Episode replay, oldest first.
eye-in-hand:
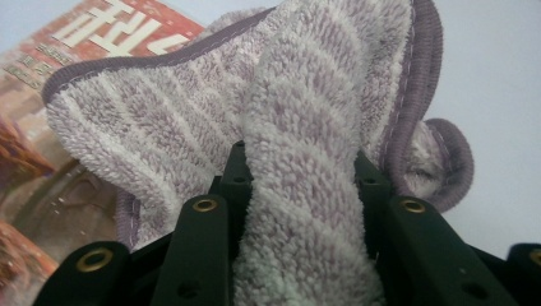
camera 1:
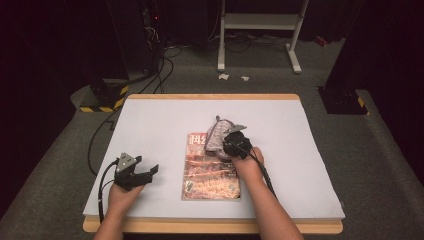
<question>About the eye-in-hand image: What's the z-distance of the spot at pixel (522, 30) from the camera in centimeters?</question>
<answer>19.5</answer>
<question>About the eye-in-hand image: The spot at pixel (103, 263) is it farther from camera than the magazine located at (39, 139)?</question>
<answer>No</answer>
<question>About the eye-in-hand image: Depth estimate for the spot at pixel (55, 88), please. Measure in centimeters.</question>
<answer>9.3</answer>
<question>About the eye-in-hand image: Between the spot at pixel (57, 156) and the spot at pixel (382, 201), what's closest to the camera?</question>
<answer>spot at pixel (382, 201)</answer>
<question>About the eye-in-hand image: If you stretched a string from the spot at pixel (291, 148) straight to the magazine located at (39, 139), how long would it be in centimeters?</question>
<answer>11.3</answer>
